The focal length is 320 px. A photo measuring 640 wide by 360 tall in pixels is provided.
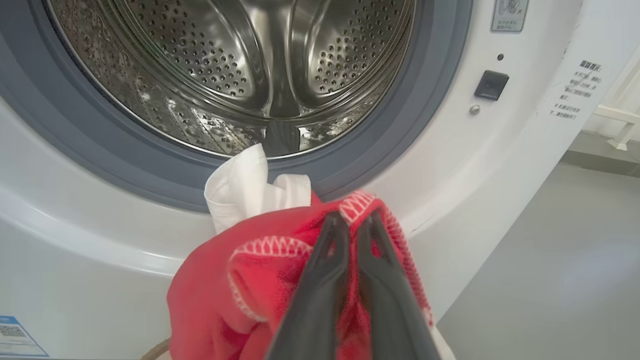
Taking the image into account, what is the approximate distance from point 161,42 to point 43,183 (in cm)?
32.3

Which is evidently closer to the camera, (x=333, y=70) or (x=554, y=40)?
(x=554, y=40)

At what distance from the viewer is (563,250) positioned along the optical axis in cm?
87.1

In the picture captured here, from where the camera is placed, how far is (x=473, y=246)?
0.958 ft

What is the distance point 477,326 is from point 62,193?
683 mm

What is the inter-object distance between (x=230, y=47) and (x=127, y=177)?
330 mm

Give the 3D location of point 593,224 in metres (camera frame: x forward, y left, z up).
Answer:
(1.024, -0.975, -0.159)

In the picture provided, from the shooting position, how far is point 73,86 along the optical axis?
27.1 cm

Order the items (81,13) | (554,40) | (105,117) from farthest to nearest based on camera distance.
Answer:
(81,13)
(105,117)
(554,40)

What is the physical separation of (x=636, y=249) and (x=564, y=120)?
3.974ft

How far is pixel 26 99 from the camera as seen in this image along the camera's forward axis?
0.230m

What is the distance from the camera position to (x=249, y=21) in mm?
512

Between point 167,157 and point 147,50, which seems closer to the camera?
point 167,157

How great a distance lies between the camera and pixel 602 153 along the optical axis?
118.3 centimetres

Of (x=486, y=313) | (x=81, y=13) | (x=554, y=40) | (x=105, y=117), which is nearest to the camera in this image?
(x=554, y=40)

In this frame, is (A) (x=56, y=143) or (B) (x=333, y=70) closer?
(A) (x=56, y=143)

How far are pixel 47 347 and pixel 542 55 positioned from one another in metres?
0.612

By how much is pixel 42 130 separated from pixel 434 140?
0.300 meters

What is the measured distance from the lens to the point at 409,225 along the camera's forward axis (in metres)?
0.300

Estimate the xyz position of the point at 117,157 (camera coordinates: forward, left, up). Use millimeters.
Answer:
(266, 159, 18)

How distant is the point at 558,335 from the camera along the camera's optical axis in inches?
24.93

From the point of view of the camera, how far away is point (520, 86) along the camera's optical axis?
232 millimetres

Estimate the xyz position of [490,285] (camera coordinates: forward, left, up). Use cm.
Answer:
(69.5, -39.5, -24.6)
